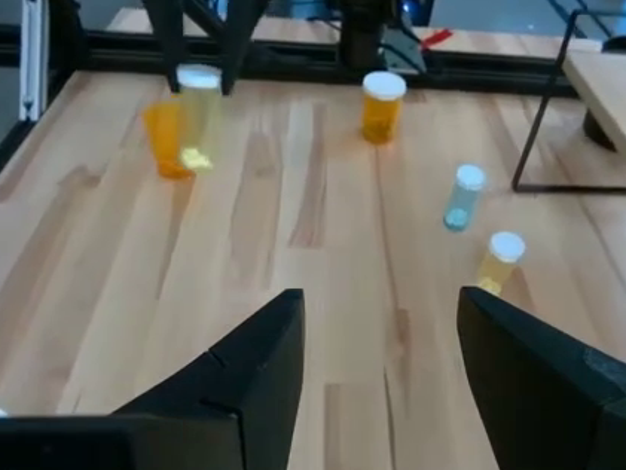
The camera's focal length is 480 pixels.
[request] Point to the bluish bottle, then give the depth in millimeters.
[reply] 463,198, 423 millimetres
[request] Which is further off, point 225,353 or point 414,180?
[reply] point 414,180
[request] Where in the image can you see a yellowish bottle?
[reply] 501,262
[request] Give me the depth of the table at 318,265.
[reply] 419 millimetres
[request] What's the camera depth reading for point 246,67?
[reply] 615 millimetres
